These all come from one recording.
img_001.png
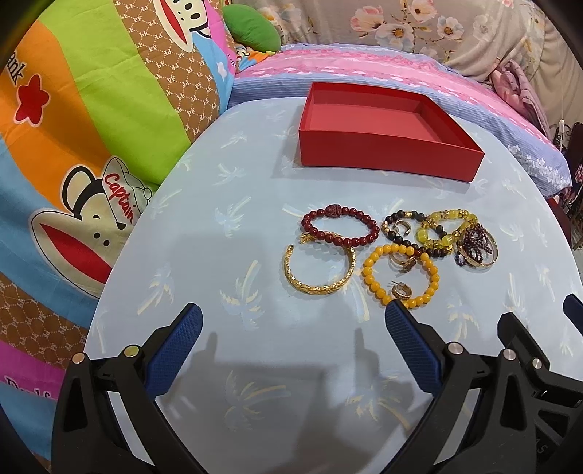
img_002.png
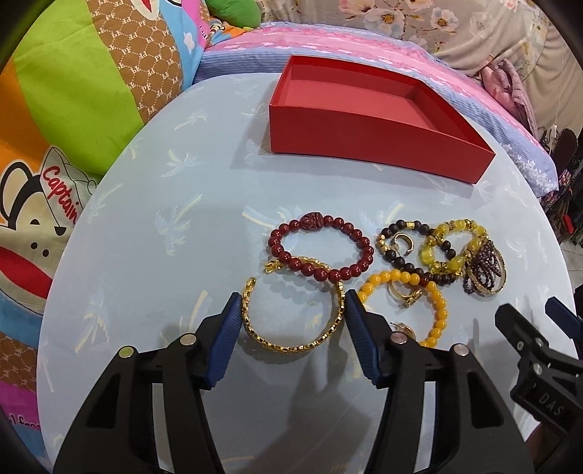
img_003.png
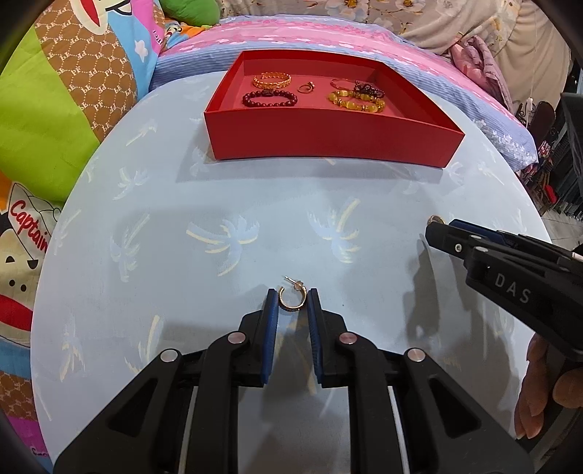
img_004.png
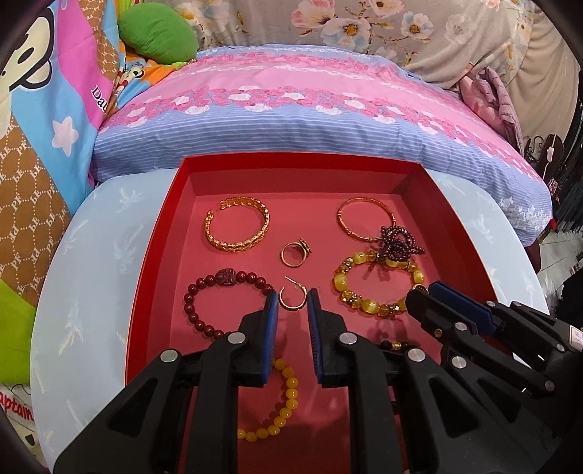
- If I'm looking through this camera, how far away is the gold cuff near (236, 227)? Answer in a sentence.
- The gold cuff near (236, 227) lies at roughly 19.5 centimeters from the camera.
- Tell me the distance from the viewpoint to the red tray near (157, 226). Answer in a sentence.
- In this image, the depth of the red tray near (157, 226) is roughly 13.2 centimeters.
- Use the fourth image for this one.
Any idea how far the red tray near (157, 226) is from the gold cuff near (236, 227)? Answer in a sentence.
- The distance separating the red tray near (157, 226) and the gold cuff near (236, 227) is roughly 7.6 centimeters.
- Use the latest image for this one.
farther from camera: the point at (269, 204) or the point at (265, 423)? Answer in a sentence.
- As for the point at (269, 204) and the point at (265, 423), the farther away is the point at (269, 204).
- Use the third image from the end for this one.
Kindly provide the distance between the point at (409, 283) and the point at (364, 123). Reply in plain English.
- Straight-line distance, the point at (409, 283) to the point at (364, 123): 13.0 centimeters.
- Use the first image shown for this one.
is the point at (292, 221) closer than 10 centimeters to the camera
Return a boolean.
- false
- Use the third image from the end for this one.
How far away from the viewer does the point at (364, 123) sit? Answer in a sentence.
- Relative to the camera, the point at (364, 123) sits at a depth of 16.2 centimeters.
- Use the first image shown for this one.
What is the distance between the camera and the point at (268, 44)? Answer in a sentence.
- The distance from the camera to the point at (268, 44) is 70.4 centimeters.
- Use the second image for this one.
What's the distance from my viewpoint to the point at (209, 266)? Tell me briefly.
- The point at (209, 266) is at a depth of 13.8 centimeters.
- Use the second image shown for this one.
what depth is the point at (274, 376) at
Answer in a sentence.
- The point at (274, 376) appears at a camera distance of 10.4 centimeters.
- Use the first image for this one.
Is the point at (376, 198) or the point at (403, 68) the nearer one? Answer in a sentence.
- Weighing the point at (376, 198) against the point at (403, 68) for camera distance, the nearer is the point at (376, 198).
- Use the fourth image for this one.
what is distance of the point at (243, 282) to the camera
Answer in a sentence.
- The image puts the point at (243, 282) at a depth of 16.5 centimeters.
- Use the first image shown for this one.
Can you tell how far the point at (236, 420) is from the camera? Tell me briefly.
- The depth of the point at (236, 420) is 11.2 centimeters.
